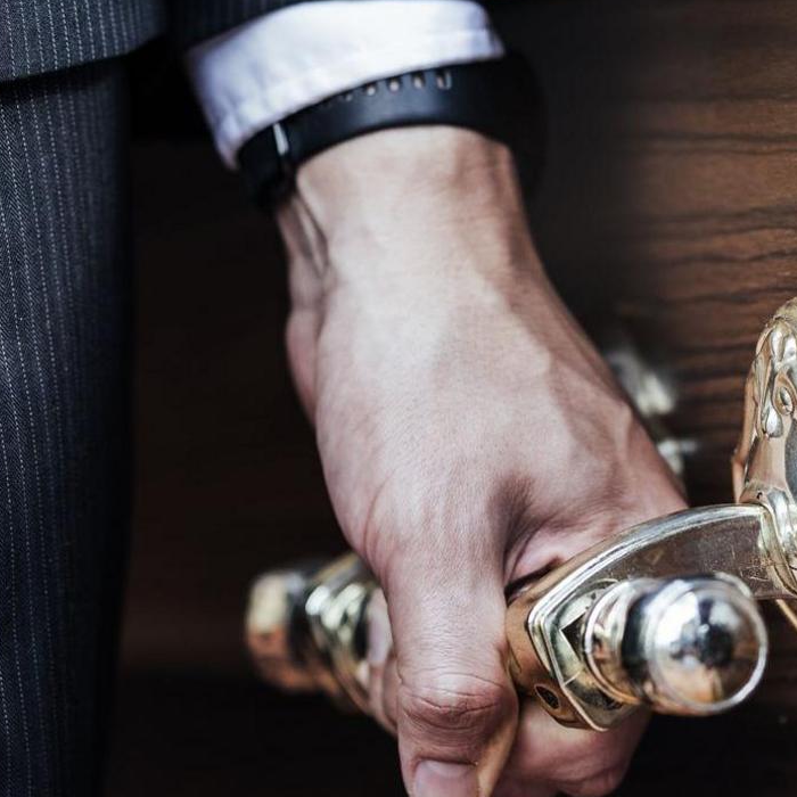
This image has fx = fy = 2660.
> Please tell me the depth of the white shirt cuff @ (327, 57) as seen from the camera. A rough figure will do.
Depth: 65 cm.
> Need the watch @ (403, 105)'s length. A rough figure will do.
7 cm or so.
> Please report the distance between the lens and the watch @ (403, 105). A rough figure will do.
64 cm, roughly.
